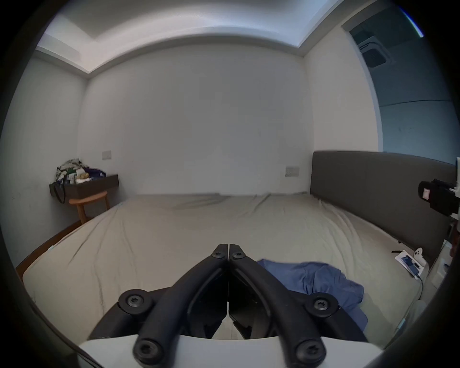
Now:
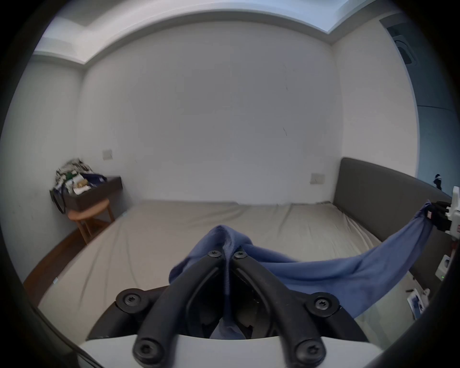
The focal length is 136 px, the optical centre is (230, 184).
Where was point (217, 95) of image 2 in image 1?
[202, 104]
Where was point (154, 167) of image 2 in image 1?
[148, 164]
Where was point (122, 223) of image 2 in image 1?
[119, 209]
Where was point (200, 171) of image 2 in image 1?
[188, 167]
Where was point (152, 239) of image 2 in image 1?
[145, 217]
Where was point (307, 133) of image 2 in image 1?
[278, 132]
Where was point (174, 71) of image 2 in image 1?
[168, 84]
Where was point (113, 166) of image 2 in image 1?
[111, 165]
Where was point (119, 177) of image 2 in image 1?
[116, 175]
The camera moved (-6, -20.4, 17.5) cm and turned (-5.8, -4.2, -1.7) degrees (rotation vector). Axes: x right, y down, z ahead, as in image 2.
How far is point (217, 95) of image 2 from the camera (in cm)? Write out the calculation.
Same point in image 1: (202, 104)
Lens distortion: too large to triangulate
Depth by eye ≈ 94.5 cm
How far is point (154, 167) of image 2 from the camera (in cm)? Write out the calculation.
Same point in image 1: (148, 164)
Lens distortion: too large to triangulate
Depth by eye ≈ 111.8 cm
